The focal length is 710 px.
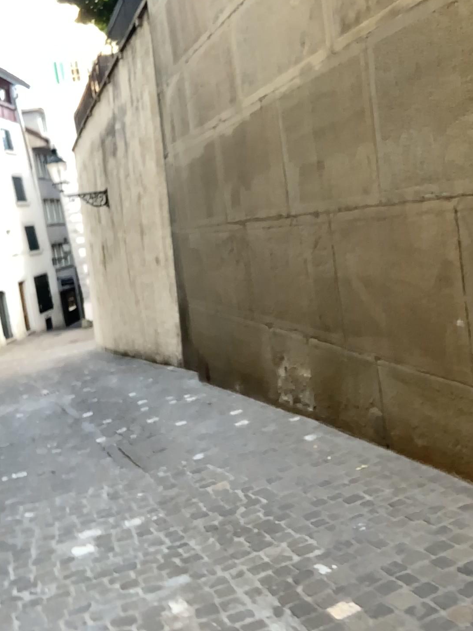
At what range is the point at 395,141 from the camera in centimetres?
359

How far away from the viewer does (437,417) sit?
371 centimetres

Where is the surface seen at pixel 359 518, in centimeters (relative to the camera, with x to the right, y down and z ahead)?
(57, 94, 333)

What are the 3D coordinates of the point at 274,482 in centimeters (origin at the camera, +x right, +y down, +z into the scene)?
(22, 96, 412)

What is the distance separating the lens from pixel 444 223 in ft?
10.9

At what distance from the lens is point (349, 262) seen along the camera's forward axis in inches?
172

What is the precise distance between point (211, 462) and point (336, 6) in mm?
2957

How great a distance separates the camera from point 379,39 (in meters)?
3.55

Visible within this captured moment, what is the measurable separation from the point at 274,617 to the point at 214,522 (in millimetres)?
1092

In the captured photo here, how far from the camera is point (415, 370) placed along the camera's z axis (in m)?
3.86

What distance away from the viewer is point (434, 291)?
3.52 metres

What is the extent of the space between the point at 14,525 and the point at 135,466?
1.05 m

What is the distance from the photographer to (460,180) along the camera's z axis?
3133 mm

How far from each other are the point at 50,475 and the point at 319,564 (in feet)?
8.77

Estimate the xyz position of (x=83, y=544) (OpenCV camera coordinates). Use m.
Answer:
(-0.77, 1.15, 3.64)

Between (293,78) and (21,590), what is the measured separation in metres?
3.42

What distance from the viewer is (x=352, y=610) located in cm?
255
